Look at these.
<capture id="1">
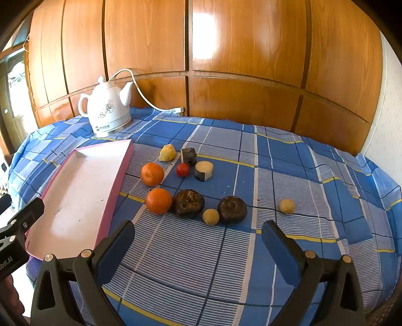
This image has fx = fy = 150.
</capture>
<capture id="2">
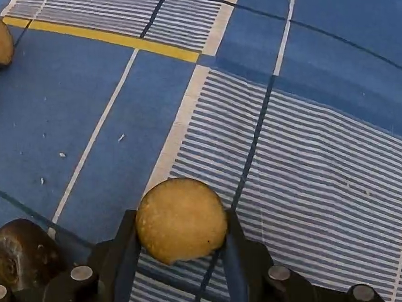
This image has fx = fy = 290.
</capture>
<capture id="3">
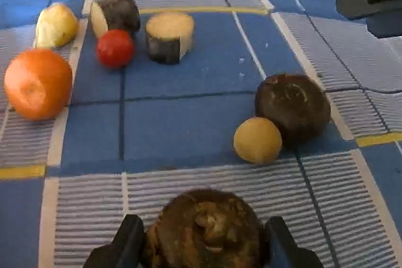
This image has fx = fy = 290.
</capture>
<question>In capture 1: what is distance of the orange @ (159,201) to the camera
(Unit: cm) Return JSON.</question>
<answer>{"result_cm": 21.1}</answer>
